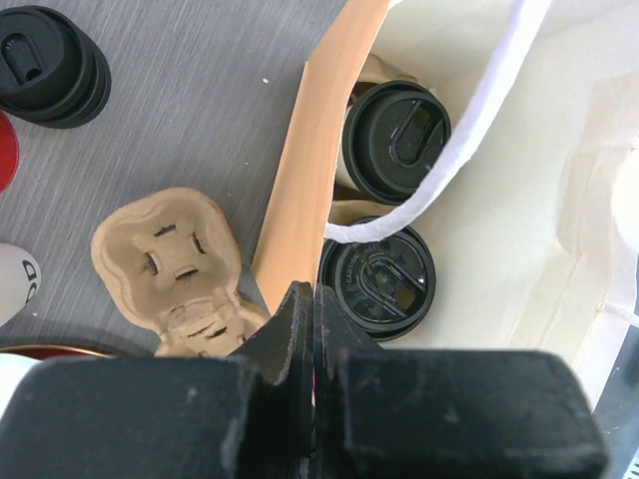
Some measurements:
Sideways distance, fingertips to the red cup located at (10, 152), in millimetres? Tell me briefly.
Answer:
Maybe 258 mm to the left.
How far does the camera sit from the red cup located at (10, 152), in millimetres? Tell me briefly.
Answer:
About 329 mm.
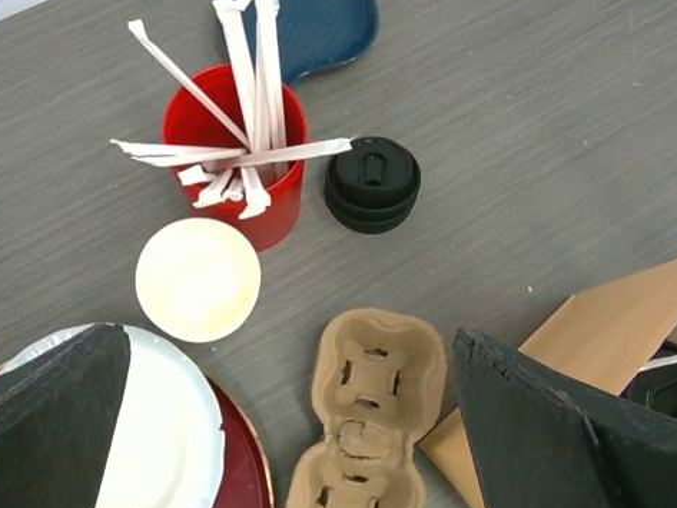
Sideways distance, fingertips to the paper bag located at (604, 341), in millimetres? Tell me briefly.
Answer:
Maybe 189 mm to the right.
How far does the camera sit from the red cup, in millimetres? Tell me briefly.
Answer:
About 438 mm.
